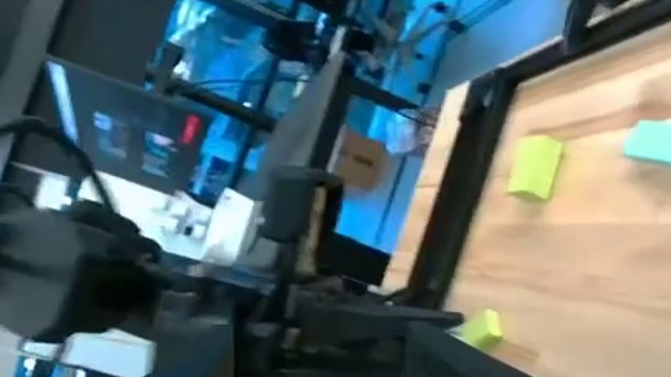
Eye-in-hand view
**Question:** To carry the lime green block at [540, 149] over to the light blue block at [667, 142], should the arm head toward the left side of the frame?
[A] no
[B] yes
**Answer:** [A] no

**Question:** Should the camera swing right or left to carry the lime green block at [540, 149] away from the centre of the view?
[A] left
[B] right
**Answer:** [A] left

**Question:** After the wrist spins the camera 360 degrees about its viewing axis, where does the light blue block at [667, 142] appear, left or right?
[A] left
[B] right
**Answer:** [B] right

